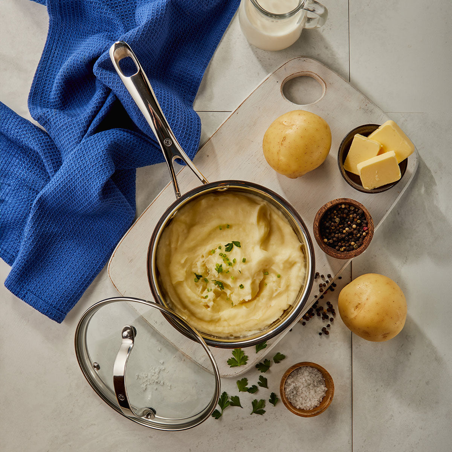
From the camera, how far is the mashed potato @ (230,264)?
About 63.7 centimeters.

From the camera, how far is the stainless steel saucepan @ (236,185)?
About 63.1 centimeters.

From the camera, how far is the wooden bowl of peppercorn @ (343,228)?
About 67.8 centimeters.

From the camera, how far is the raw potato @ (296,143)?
About 64.7 centimeters.

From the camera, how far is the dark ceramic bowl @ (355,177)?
About 69.2 centimeters.

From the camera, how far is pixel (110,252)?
About 72.9 centimeters.

